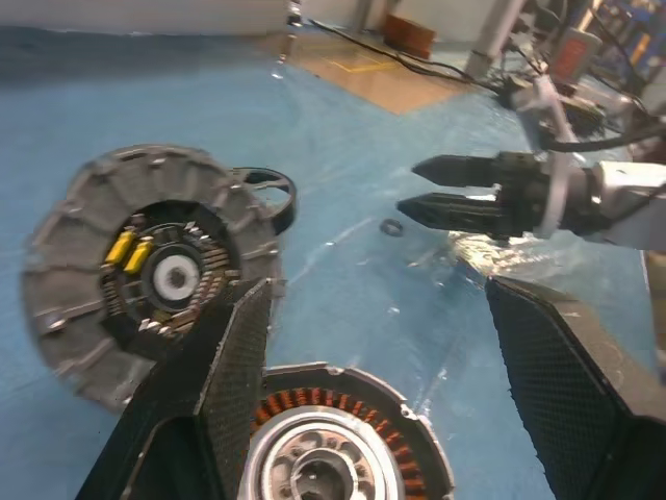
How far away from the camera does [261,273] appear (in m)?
0.17

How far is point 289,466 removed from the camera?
5.64 inches

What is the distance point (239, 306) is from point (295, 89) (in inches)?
21.73

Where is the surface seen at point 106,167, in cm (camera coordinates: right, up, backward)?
(-7.1, 2.8, -12.3)

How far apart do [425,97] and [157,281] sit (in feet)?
2.24

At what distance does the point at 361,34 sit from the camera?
41.65 inches

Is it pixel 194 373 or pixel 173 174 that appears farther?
pixel 173 174

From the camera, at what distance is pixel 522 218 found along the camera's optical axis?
287mm

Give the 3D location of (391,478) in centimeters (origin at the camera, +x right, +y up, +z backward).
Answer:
(2.0, -8.1, -14.9)

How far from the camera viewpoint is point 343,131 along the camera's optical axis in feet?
1.59

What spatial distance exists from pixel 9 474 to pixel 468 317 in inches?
9.67

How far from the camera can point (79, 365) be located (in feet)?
0.38

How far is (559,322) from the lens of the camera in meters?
0.07

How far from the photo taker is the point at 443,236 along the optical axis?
0.35 meters

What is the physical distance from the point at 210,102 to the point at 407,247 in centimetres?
29.5

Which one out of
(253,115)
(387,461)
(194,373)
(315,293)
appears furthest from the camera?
(253,115)

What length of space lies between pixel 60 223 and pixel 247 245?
68 millimetres

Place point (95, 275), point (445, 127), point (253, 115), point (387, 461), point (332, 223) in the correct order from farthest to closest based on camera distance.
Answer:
1. point (445, 127)
2. point (253, 115)
3. point (332, 223)
4. point (387, 461)
5. point (95, 275)

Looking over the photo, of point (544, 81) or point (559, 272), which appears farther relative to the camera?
point (559, 272)

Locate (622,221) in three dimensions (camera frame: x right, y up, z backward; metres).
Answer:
(0.195, 0.025, -0.275)

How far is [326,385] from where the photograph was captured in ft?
0.56

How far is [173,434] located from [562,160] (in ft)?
0.95

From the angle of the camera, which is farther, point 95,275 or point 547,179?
point 547,179
